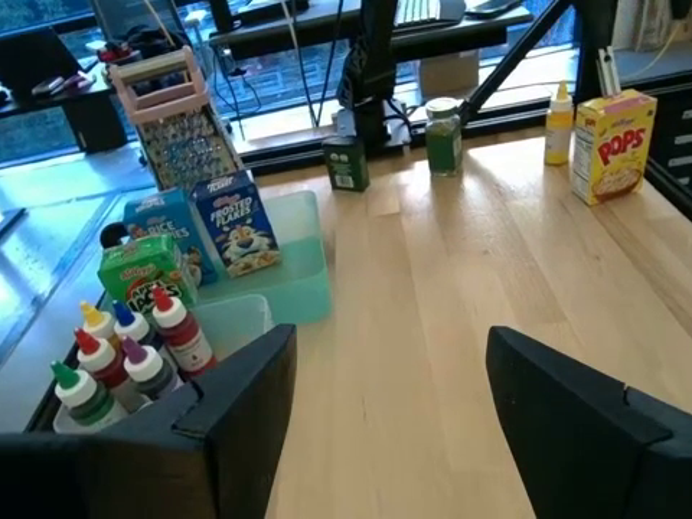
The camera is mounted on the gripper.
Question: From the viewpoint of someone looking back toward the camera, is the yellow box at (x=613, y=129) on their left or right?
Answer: left

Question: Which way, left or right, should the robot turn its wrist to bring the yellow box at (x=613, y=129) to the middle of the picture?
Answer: right

